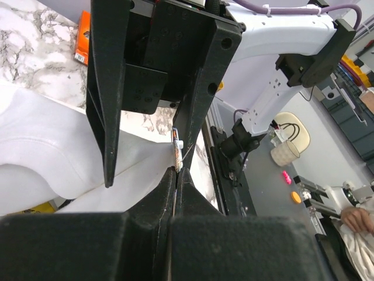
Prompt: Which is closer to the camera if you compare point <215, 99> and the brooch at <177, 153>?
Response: the brooch at <177, 153>

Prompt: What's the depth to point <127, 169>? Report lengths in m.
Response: Roughly 0.218 m.

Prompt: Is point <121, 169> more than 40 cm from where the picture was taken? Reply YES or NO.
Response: NO

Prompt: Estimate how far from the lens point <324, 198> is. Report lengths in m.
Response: Around 1.047 m.

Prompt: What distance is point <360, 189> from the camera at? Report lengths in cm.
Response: 103.7 cm or so.

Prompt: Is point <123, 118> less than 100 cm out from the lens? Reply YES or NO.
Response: YES

